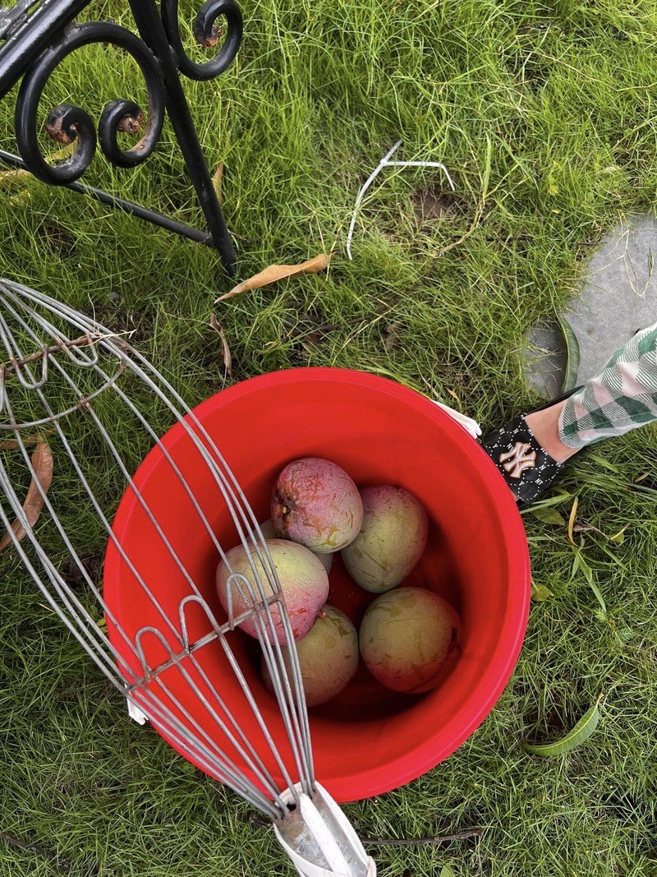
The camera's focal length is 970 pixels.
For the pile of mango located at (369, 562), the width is 22 cm.
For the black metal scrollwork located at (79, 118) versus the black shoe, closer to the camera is the black metal scrollwork.
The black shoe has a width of 10 cm.
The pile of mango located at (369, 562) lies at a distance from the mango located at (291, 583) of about 11 cm.
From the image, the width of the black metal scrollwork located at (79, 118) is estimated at 11 cm.
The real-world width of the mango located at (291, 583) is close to 9 cm.
